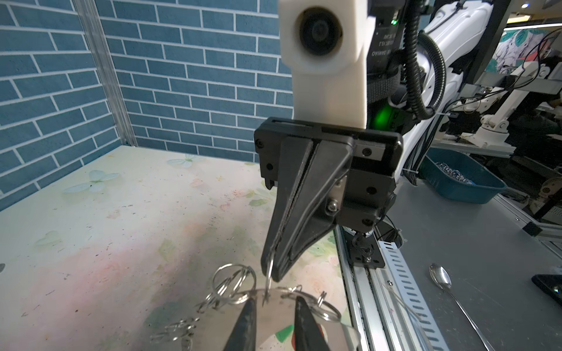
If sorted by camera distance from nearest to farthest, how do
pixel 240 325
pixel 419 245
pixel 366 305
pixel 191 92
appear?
pixel 240 325
pixel 366 305
pixel 419 245
pixel 191 92

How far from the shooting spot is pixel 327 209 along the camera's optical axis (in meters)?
0.14

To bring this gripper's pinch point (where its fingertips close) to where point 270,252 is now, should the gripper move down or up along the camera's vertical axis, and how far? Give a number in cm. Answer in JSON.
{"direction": "up", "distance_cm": 2.2}

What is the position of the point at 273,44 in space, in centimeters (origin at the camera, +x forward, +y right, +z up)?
(54.7, 0.0, 38.2)

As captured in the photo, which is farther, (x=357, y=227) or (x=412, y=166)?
(x=412, y=166)

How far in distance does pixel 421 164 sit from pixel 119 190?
92.8 cm

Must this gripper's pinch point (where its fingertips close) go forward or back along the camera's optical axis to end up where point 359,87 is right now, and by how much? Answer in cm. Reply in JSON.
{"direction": "forward", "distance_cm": 1.9}

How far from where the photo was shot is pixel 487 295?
36.6cm

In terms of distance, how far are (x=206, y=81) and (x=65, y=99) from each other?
0.37 meters

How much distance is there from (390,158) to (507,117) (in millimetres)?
1290

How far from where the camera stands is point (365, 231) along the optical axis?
0.511 ft

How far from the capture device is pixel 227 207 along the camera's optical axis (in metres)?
0.49

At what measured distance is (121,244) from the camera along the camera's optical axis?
14.97 inches

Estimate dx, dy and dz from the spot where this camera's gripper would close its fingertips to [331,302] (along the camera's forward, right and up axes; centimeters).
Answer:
(23.7, 9.8, -12.2)

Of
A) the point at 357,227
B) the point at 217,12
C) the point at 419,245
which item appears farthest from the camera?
the point at 217,12

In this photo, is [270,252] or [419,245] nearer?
[270,252]

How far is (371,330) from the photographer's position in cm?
30.4

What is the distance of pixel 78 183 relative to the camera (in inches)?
20.12

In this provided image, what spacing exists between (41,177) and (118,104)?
299 mm

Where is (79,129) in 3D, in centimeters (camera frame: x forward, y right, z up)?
(57.7, -56.6, 17.3)

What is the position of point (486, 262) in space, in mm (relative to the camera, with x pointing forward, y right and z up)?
(428, 465, -142)

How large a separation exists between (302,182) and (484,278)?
1.710 ft

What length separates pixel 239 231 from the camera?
1.420ft

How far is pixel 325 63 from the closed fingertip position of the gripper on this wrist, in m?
0.11

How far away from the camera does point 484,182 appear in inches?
24.40

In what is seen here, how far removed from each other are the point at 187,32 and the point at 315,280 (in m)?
0.68

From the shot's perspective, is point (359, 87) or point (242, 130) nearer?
point (359, 87)
